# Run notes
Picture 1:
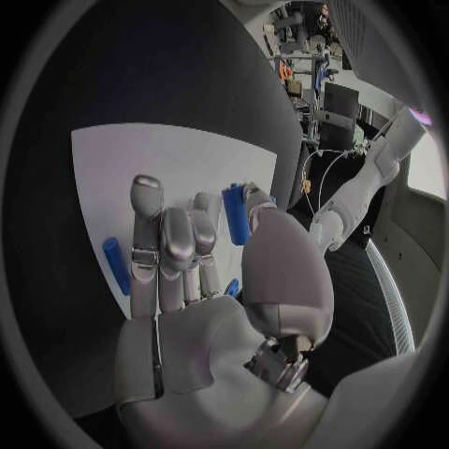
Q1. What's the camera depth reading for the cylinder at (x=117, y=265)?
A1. ~3.4in

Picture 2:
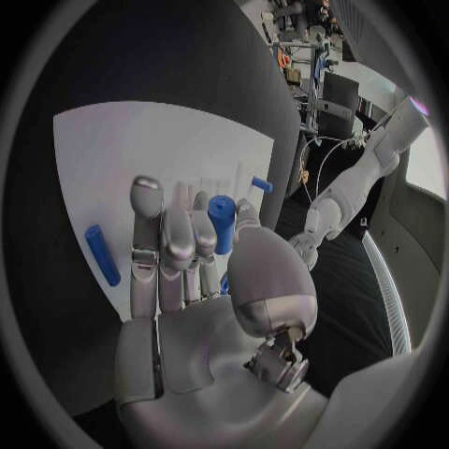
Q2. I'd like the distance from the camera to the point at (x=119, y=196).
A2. ~3.6in

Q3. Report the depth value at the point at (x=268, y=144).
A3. ~10.7in

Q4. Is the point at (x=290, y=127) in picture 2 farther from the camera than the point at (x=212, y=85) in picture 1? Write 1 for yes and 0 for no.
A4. 1

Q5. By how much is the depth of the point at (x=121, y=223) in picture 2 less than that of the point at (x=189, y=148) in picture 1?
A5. 1.0in

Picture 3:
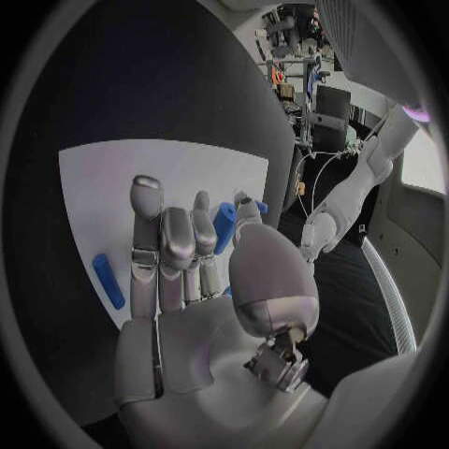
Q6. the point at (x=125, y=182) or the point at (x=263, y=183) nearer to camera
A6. the point at (x=125, y=182)

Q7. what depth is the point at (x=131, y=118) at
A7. ~3.1in

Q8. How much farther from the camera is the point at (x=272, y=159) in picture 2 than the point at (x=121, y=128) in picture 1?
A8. 10.0in

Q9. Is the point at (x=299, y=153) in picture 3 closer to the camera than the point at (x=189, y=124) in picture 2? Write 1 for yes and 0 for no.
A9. 0

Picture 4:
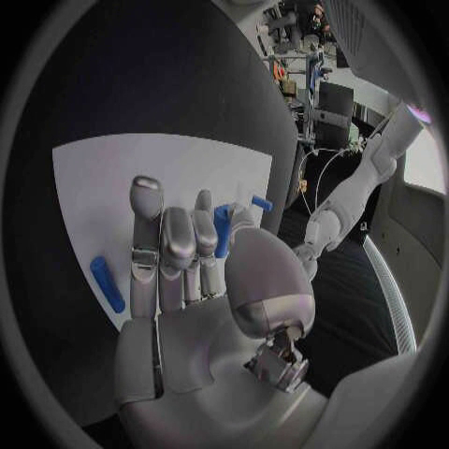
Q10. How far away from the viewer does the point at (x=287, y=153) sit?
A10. ~16.6in

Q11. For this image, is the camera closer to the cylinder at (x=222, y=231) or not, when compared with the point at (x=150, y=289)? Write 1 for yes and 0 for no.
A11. 0

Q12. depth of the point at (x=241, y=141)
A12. ~7.5in

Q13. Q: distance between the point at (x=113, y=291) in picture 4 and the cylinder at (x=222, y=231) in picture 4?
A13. ~5.3in

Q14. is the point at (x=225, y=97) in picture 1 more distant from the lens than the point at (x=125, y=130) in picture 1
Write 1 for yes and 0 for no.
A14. 1

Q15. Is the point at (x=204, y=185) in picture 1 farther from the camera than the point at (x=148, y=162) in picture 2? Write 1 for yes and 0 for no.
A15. 1

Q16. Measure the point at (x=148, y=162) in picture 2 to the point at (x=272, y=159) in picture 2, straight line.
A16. ~12.9in

